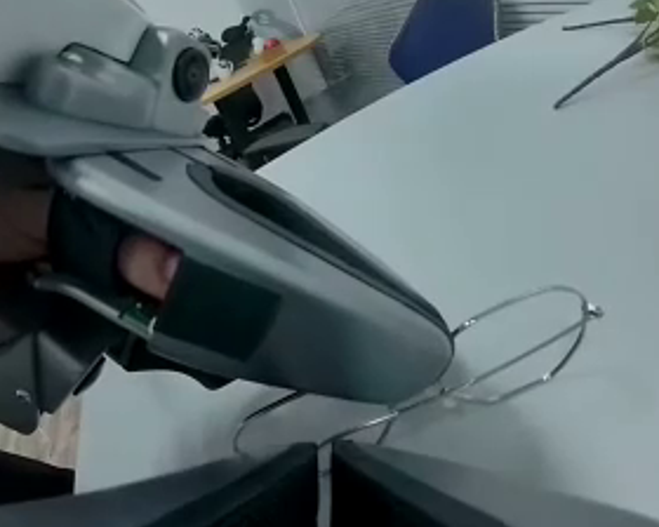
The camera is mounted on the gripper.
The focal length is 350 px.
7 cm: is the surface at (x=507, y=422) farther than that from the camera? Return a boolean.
true
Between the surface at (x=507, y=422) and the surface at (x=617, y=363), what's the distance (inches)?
roughly 2 in
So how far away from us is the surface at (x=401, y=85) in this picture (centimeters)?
roughly 145 cm
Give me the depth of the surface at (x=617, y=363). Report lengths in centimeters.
roughly 11 cm
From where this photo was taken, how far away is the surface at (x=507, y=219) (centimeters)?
roughly 19 cm
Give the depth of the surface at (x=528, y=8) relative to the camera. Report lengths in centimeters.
roughly 70 cm
